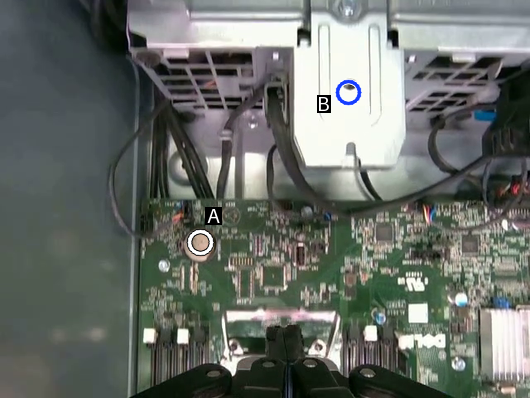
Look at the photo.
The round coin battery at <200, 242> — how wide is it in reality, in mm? 22 mm
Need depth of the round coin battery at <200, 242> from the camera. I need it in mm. 213 mm
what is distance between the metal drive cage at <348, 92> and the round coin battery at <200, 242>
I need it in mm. 129 mm
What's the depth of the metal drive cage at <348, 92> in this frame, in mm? 142 mm
